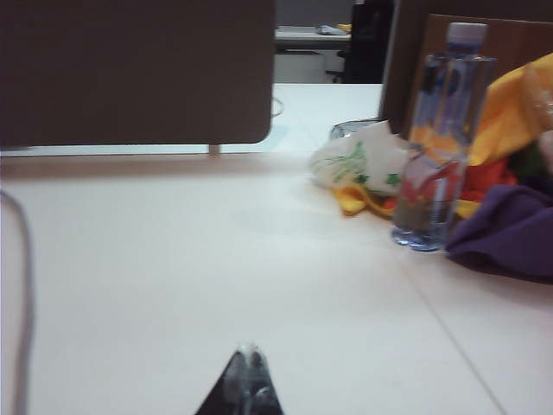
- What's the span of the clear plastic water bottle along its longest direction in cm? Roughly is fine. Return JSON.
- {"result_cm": 23}
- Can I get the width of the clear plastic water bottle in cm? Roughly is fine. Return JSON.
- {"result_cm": 6}
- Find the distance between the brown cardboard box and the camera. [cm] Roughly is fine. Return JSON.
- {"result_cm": 50}
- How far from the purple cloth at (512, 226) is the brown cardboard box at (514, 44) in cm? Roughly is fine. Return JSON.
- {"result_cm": 27}
